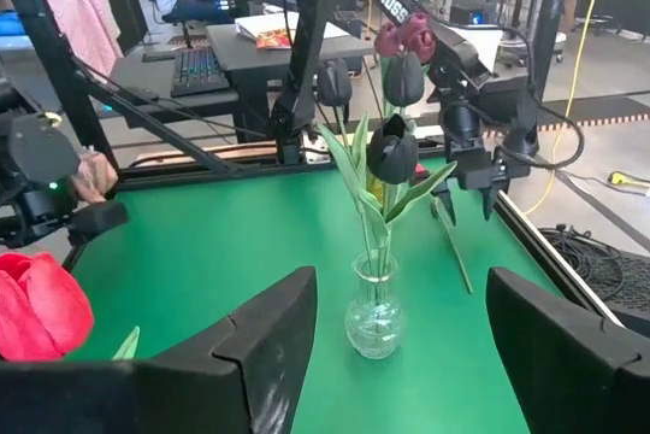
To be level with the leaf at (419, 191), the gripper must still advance 20.1 cm.
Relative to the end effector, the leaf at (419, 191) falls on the right.
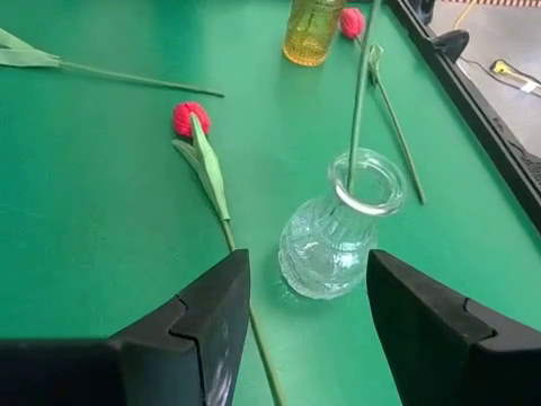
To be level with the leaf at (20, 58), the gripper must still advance 32.9 cm.
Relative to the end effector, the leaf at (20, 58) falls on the left.
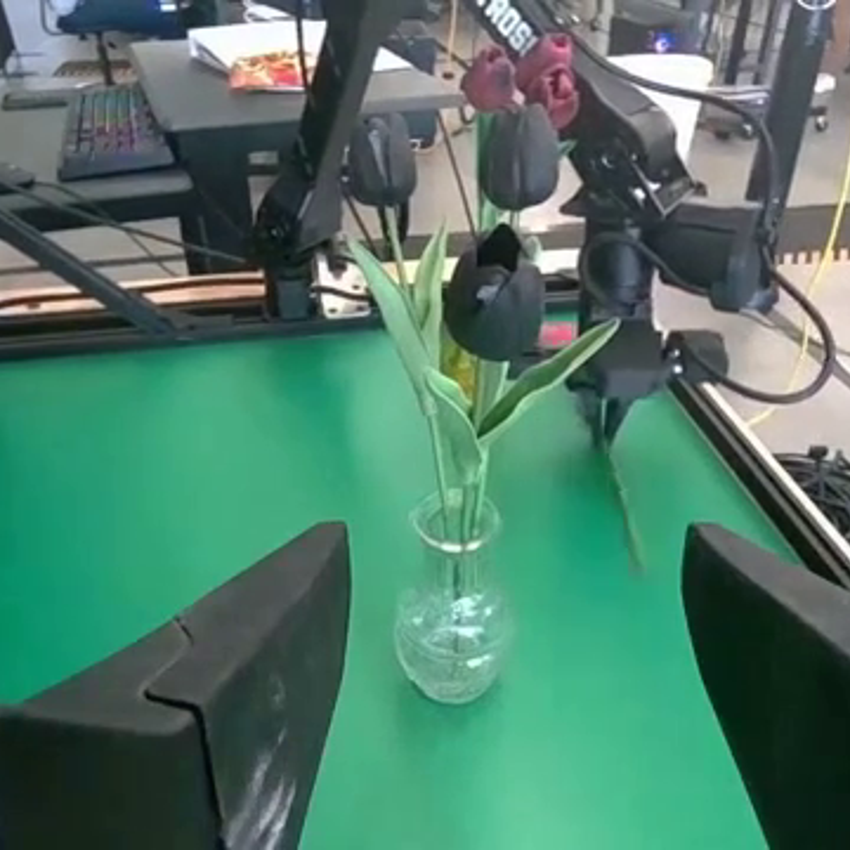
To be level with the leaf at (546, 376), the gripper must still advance 20.0 cm.
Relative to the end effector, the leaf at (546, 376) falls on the right.
